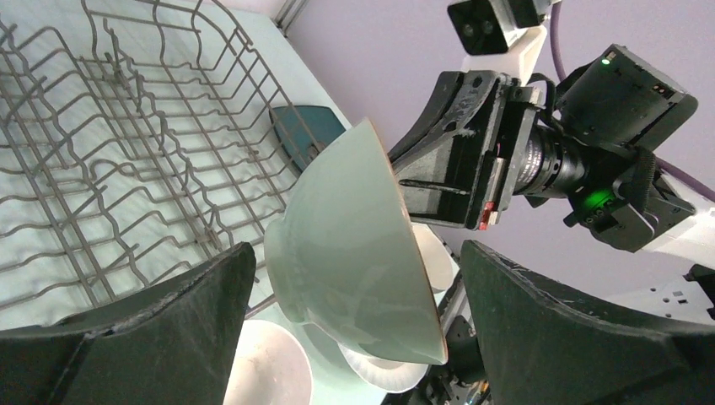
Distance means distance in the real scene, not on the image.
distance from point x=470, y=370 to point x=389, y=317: 48.3 cm
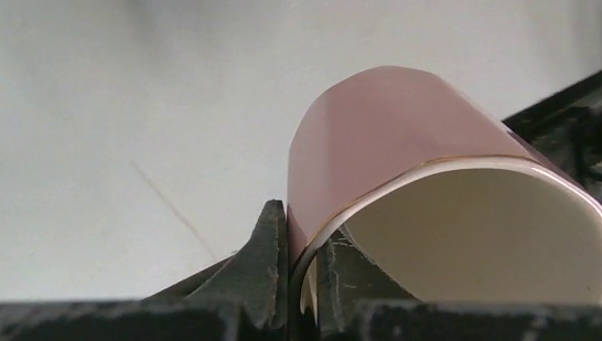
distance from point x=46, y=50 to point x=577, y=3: 41.4 cm
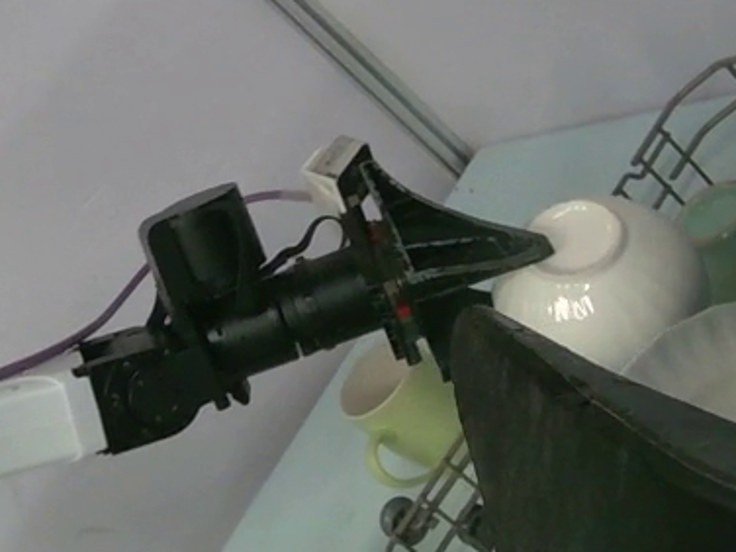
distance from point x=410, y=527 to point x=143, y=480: 41.9 cm
